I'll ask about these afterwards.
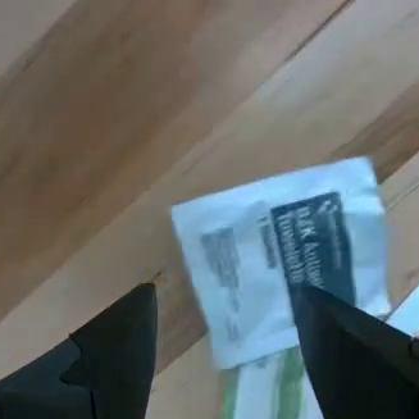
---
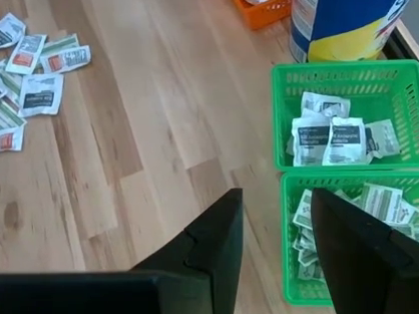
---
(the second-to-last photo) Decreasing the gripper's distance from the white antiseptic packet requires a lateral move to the right.
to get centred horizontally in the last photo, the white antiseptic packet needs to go right.
